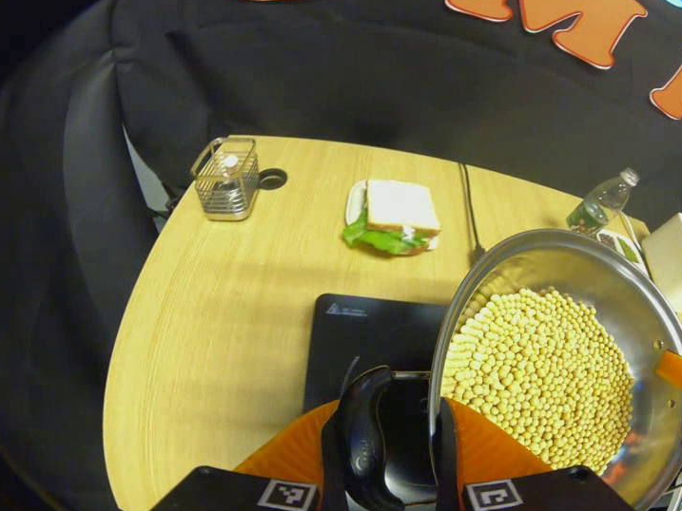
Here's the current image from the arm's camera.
- Is the separation between the surface at x=347, y=410 and the camera under 200 millimetres? Reply YES or NO.
- YES
- In the actual world, the surface at x=204, y=269 is how far from the surface at x=583, y=75 (millimetres)? A rough figure will do. Reply in plain English.
- In the real scene, the surface at x=204, y=269 and the surface at x=583, y=75 are separated by 702 millimetres, point to point.
- From the viewpoint of this shot, is the surface at x=387, y=64 under 1000 millimetres away? Reply YES or NO.
- YES
- Of the surface at x=204, y=269 and the surface at x=230, y=75, which sits deeper in the scene? Reply in plain English.
- In terms of distance to the camera, between the surface at x=204, y=269 and the surface at x=230, y=75 the larger belongs to the surface at x=230, y=75.
- Need to know how much deeper the surface at x=246, y=130 is than the surface at x=583, y=75. Answer in millimetres. A rough figure will do. Reply in plain English.
- In this image, the surface at x=246, y=130 is behind the surface at x=583, y=75 by roughly 266 millimetres.
